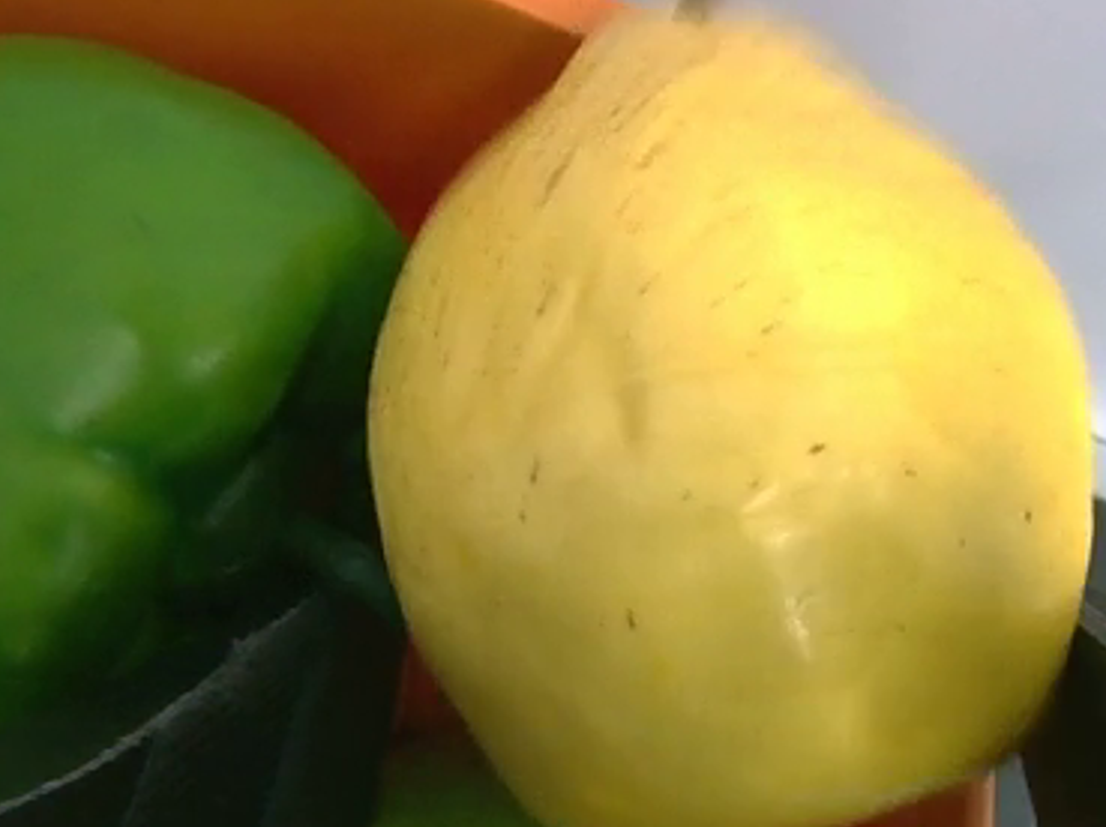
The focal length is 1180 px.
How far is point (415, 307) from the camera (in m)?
0.115
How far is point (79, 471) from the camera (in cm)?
10.4
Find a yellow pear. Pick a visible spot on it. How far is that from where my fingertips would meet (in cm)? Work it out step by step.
Where the fingertips would meet: at (701, 591), depth ≈ 14.9 cm
Yellow pear: at (729, 438), depth ≈ 9.8 cm
Ahead = object depth - fingertip depth = 9.8 - 14.9 = -5.1 cm
Right of the fingertips ≈ 0.3 cm
Down from the fingertips ≈ -1.9 cm
Total distance = √(ahead² + right² + down²) = √((-5.1)² + 0.3² + (-1.9)²) = 5.5 cm
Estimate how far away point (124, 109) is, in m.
0.117
